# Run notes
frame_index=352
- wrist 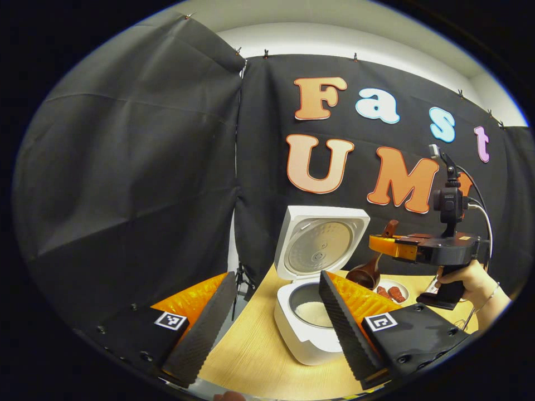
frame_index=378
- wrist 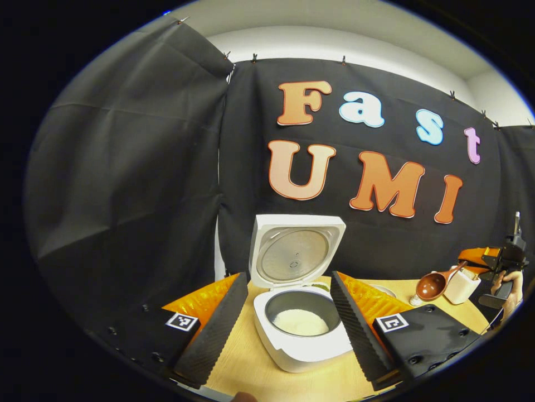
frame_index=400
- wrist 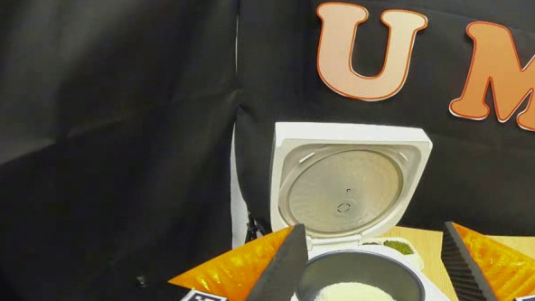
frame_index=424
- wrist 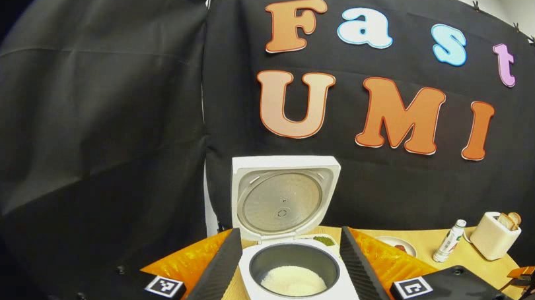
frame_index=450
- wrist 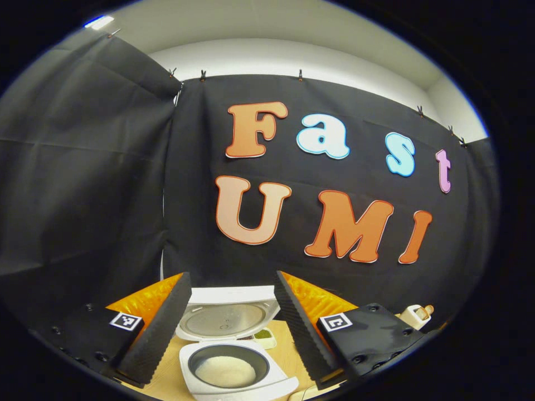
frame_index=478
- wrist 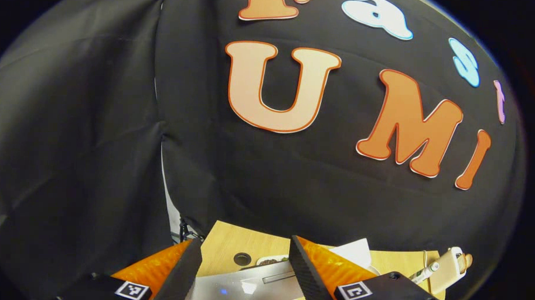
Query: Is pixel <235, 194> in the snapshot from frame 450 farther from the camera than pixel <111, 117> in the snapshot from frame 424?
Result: yes
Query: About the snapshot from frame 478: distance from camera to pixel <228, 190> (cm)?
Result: about 67.9 cm
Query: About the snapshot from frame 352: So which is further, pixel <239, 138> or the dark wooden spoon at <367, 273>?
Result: pixel <239, 138>
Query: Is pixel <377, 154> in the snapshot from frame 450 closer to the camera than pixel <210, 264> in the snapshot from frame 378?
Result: yes
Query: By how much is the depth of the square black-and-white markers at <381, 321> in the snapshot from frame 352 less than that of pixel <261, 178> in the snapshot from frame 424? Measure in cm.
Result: 31.9 cm
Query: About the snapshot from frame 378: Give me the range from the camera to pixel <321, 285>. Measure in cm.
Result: about 63.4 cm
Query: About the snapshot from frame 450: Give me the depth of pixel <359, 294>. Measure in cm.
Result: about 64.2 cm
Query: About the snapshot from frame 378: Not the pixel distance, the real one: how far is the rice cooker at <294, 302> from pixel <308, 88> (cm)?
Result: about 103.3 cm
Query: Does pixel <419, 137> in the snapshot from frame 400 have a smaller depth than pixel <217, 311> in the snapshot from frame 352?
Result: no
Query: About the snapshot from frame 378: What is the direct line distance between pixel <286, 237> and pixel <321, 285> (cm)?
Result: about 45.4 cm
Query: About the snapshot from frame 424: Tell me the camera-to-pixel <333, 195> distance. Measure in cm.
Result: about 83.5 cm
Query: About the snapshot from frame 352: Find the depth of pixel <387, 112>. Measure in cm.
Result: about 60.6 cm
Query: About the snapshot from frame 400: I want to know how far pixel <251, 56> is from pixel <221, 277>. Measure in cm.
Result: about 84.9 cm
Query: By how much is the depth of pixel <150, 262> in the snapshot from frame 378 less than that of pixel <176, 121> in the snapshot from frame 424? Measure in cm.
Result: 25.2 cm
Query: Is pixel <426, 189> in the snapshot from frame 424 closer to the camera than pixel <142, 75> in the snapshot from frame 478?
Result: no
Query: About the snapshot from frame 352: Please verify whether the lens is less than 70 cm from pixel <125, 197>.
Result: yes
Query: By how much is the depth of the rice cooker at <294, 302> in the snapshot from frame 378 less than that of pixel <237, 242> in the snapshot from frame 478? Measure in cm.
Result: 7.0 cm
